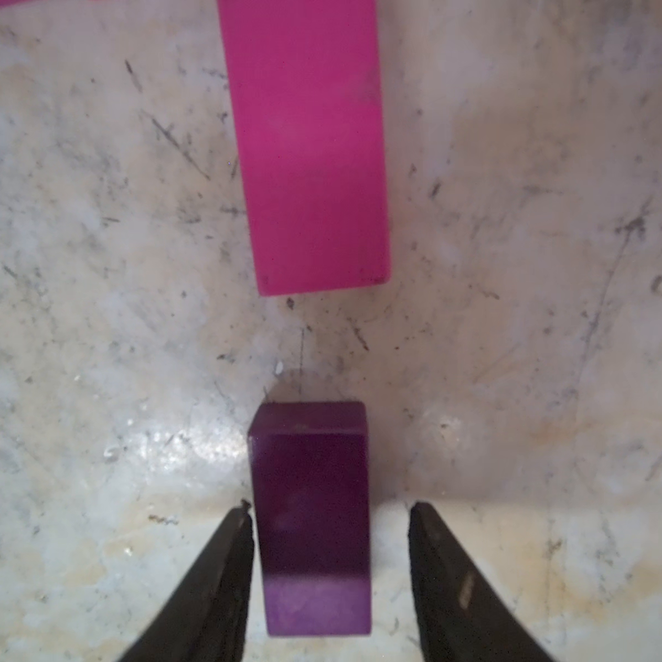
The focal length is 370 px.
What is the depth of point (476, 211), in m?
0.090
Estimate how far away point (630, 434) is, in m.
0.102
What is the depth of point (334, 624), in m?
0.098
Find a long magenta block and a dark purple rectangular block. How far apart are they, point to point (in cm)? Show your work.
Long magenta block: pixel (309, 143), depth: about 7.5 cm
Dark purple rectangular block: pixel (309, 487), depth: about 8.8 cm
Difference across the image: about 7.0 cm
Depth difference = 8.8 - 7.5 = 1.3 cm
Total distance = sqrt(difference across the image^2 + depth difference^2) = sqrt(7.0^2 + 1.3^2) = 7.1 cm
